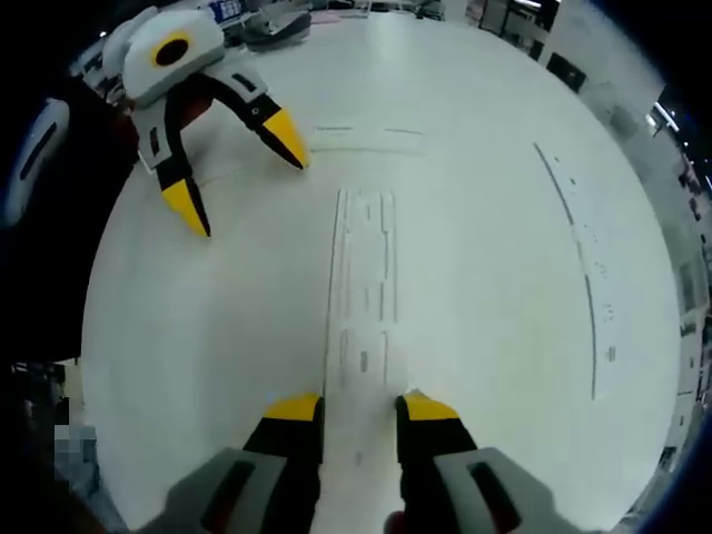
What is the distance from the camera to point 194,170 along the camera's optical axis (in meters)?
0.18

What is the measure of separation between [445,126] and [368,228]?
156mm

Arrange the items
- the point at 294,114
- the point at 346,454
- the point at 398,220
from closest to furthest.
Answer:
the point at 346,454 < the point at 398,220 < the point at 294,114

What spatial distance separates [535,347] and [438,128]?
216 millimetres

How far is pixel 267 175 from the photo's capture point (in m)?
0.17

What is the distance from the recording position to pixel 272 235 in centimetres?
15.3

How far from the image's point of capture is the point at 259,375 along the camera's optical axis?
0.13 m

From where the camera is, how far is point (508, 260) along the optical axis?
5.81 inches

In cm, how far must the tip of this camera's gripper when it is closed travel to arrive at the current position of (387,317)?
3.7

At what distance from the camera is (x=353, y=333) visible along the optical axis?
13.4 cm

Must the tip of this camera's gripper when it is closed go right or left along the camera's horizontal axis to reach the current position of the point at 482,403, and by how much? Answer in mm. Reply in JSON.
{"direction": "right", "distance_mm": 67}

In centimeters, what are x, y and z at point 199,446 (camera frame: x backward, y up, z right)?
(-10.9, -11.6, -11.2)

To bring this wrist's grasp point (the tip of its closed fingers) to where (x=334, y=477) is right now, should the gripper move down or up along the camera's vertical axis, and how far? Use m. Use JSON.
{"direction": "down", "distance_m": 0.063}

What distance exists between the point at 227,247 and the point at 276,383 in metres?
0.10

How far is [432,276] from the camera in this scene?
0.14 m

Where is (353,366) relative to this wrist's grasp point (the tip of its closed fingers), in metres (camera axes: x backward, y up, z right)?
(-0.001, 0.008, -0.014)

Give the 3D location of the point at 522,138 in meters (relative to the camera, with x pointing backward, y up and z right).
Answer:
(-0.196, 0.180, 0.204)

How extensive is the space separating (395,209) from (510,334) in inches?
4.62

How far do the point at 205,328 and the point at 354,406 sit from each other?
10.9cm

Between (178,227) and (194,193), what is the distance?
51 millimetres

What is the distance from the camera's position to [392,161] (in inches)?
6.78

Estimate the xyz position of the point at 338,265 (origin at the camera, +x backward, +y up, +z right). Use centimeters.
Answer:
(-14.6, 1.2, -1.2)

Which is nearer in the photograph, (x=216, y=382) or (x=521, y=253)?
(x=216, y=382)

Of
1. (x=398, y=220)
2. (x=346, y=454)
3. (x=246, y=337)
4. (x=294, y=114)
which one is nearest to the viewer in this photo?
(x=346, y=454)

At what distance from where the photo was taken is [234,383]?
124 mm

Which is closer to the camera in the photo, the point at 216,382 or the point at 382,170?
the point at 216,382
